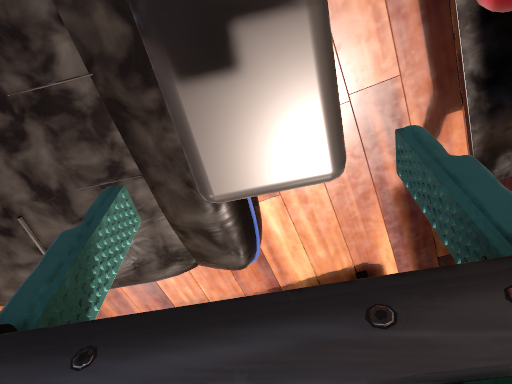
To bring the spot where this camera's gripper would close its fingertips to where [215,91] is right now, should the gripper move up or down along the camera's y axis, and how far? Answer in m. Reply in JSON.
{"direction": "up", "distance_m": 0.044}

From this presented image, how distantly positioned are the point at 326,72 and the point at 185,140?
0.080 metres

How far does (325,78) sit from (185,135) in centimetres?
7.7

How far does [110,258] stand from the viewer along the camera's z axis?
132 millimetres

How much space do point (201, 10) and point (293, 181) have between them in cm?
9.8

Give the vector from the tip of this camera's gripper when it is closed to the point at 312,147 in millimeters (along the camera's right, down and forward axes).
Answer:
(29, -18, 42)

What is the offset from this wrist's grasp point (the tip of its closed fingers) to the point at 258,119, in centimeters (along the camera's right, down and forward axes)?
(0.0, -3.1, 3.5)

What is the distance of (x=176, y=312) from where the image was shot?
67mm

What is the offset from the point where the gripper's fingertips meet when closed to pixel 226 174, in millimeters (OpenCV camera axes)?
(-17, -4, 52)

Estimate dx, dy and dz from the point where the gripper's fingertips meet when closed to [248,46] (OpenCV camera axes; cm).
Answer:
(-0.5, -6.1, 1.6)

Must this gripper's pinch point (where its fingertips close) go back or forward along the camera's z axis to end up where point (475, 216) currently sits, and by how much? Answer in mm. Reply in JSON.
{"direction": "back", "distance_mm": 63}

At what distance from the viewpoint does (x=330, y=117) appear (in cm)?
18.8

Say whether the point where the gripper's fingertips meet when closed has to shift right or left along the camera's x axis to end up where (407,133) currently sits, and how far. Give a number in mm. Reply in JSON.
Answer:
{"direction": "right", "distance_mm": 55}

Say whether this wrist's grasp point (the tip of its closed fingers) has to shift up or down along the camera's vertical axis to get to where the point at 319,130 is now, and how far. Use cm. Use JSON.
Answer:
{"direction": "up", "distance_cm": 2.6}

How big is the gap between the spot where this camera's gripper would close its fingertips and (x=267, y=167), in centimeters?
5.0

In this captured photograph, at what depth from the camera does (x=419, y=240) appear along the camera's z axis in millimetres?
1093

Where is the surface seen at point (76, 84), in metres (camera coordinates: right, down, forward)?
(-0.184, -0.110, 0.375)

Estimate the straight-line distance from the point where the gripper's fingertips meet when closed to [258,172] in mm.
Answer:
51

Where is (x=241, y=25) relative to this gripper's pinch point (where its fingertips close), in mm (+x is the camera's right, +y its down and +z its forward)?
(-8, -69, 12)

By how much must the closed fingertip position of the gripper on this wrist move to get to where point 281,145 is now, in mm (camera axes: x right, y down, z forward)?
(12, -19, 42)
